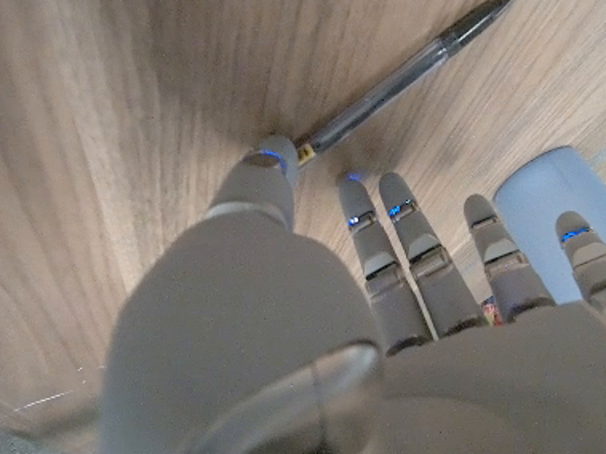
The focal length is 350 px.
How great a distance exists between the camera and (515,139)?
0.202 m

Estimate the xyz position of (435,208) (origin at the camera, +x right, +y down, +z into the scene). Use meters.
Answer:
(0.098, -0.012, 0.247)

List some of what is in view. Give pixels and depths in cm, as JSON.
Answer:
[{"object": "slim dark pen", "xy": [403, 79], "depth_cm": 13.4}]

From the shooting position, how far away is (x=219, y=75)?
12.0cm

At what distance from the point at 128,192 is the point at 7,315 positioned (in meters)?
0.099

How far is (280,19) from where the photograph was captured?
109mm

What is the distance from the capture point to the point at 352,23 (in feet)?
0.377

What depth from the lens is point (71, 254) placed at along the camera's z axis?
174 mm

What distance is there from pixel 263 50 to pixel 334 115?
1.59 inches

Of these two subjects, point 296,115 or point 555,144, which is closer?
point 296,115

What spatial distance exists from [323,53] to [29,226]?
4.81 inches

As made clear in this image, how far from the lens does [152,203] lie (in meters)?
0.160

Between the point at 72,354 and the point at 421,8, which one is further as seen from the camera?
the point at 72,354

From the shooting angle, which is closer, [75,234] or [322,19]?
[322,19]

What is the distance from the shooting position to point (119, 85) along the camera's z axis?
115 millimetres

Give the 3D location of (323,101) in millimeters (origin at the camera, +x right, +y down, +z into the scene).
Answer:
(9, -44, 139)

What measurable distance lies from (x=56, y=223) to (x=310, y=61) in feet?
0.365

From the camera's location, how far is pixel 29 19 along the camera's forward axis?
0.320ft
